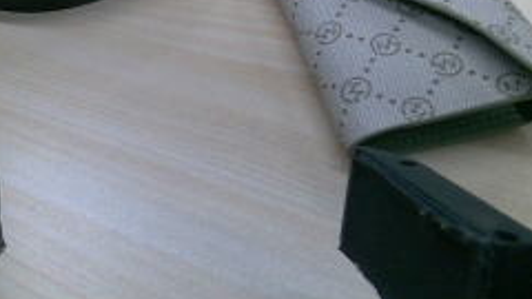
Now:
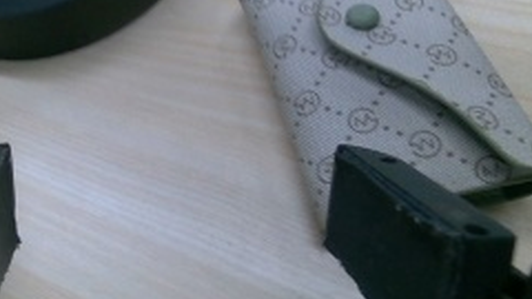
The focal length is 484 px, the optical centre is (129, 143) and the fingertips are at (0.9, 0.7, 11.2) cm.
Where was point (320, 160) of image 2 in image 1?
[344, 82]
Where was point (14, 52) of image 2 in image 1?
[29, 1]
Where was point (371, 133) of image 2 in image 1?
[393, 56]
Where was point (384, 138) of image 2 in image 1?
[407, 60]
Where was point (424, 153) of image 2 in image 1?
[446, 72]
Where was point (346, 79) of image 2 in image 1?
[366, 9]
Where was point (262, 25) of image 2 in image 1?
out of view
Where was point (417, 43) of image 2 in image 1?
out of view
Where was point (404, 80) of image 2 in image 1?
[426, 6]
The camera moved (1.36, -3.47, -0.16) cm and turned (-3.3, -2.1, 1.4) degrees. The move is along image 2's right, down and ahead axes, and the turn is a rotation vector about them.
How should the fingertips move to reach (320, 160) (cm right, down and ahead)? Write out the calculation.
In image 1: (344, 82)
Lens distortion: small
Without the rotation = (344, 82) rotated by (3.3, 2.1, -1.4) degrees = (366, 47)
Shift in y = 47 - 160 = -113 px
Pixels from centre = 47 - 143 = -96 px
Depth = (focal length * move down - pixels from centre * move ahead) / shift = (484 * (-3.47) - (-96) * (-0.16)) / (-113) = (-1679.48 - 15.36) / (-113) = -1694.84 / (-113) = 15.0 cm
Right of the camera = (x - centre x) * depth / focal length = (320 - 129) * 15.0 / 484 = 5.9 cm
Down from the camera = (y - centre y) * depth / focal length = (160 - 143) * 15.0 / 484 = 0.5 cm
Offset = (right, down, depth) - fingertips = (5.9, 0.5, 15.0) - (0.9, 0.7, 11.2) = (5.0, -0.2, 3.8) cm
Would closing now pinch that exact spot? no
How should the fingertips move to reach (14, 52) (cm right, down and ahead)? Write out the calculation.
In image 1: (29, 1)
Lens distortion: small
Without the rotation = (29, 1) rotated by (3.3, 2.1, -1.4) degrees = (42, -26)
Shift in y = -26 - 52 = -78 px
Pixels from centre = -26 - 143 = -169 px
Depth = (focal length * move down - pixels from centre * move ahead) / shift = (484 * (-3.47) - (-169) * (-0.16)) / (-78) = (-1679.48 - 27.04) / (-78) = -1706.52 / (-78) = 21.9 cm
Right of the camera = (x - centre x) * depth / focal length = (14 - 129) * 21.9 / 484 = -5.2 cm
Down from the camera = (y - centre y) * depth / focal length = (52 - 143) * 21.9 / 484 = -4.1 cm
Offset = (right, down, depth) - fingertips = (-5.2, -4.1, 21.9) - (0.9, 0.7, 11.2) = (-6.1, -4.8, 10.7) cm
Would closing now pinch that exact spot? no
